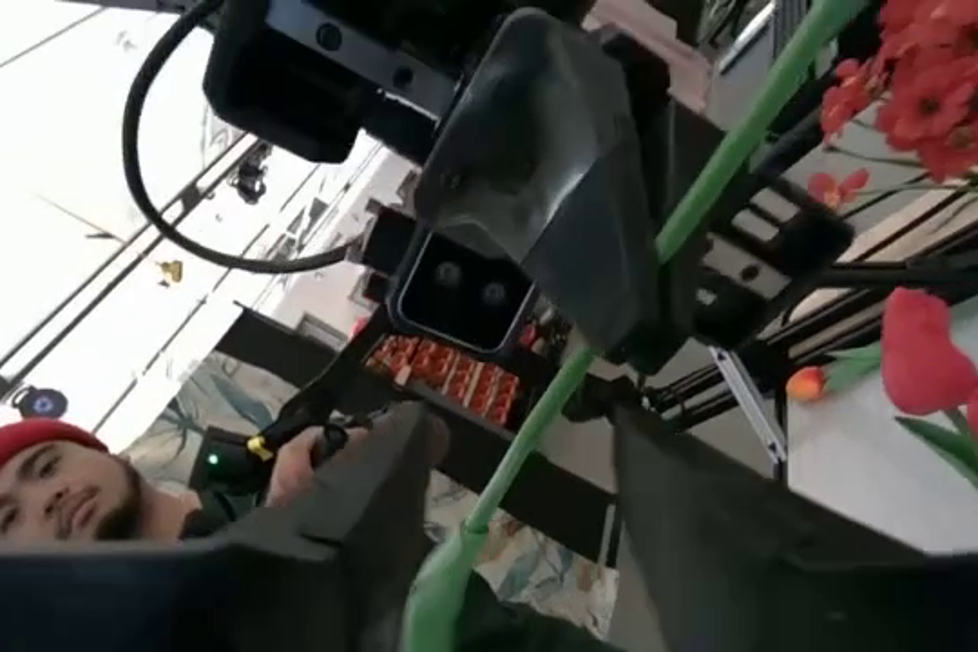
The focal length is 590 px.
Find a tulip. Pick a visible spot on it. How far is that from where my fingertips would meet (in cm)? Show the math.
Where the fingertips would meet: pixel (526, 433), depth ≈ 10.9 cm
Tulip: pixel (933, 379), depth ≈ 20.5 cm
Ahead = object depth - fingertip depth = 20.5 - 10.9 = 9.6 cm
Right of the fingertips ≈ 15.3 cm
Down from the fingertips ≈ -0.2 cm
Total distance = sqrt(ahead^2 + right^2 + down^2) = sqrt(9.6^2 + 15.3^2 + (-0.2)^2) = 18.1 cm
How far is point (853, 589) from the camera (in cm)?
4.9
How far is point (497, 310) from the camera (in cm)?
20.8
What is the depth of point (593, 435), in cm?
315.3
